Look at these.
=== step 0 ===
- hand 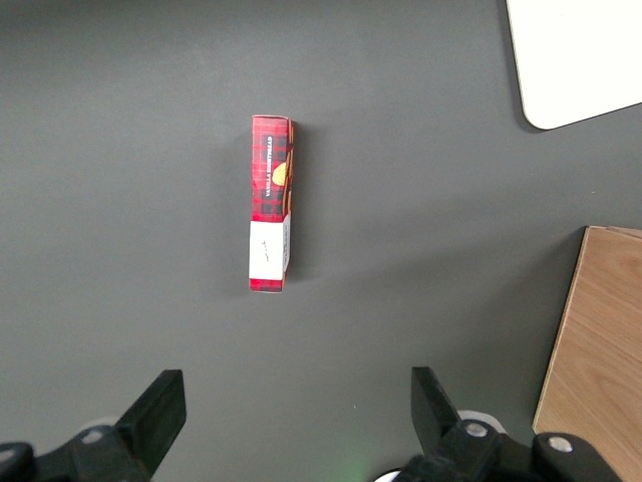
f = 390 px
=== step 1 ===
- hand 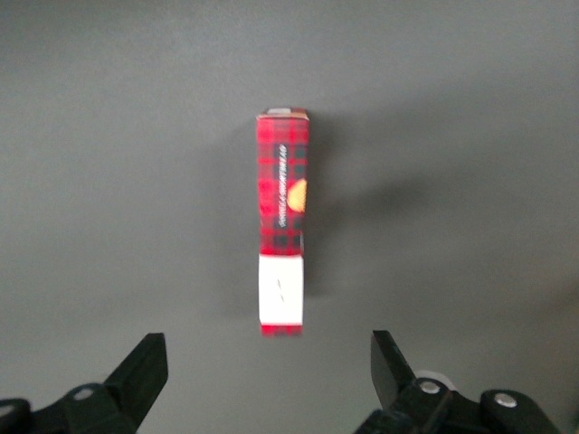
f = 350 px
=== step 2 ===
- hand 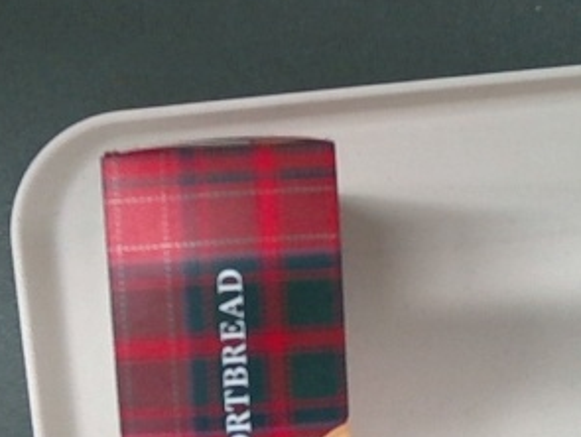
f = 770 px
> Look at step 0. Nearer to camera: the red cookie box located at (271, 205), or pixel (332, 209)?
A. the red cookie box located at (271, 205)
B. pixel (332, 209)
A.
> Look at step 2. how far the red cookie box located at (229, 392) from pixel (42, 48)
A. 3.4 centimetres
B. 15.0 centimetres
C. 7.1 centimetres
B.
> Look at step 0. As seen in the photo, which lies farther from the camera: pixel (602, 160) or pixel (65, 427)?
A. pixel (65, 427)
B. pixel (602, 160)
A.
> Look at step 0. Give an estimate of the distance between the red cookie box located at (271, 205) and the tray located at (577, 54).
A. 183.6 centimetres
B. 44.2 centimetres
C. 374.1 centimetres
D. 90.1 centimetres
B.
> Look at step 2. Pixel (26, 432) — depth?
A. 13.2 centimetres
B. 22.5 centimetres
B.
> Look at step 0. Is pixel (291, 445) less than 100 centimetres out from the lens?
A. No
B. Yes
B.
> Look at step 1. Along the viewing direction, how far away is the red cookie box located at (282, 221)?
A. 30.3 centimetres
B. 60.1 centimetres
A.
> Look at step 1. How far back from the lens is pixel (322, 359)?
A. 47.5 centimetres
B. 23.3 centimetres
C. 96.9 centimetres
A.
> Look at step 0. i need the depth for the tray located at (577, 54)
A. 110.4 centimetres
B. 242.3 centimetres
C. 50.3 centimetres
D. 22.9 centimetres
C.
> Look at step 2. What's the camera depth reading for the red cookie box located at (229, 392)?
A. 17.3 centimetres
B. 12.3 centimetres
B.
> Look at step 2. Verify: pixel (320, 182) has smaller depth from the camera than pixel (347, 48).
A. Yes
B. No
A.
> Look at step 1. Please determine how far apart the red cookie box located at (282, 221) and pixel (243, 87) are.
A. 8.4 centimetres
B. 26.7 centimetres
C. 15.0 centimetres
C.
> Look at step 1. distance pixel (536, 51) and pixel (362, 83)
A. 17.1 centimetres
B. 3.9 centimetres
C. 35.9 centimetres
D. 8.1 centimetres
A.
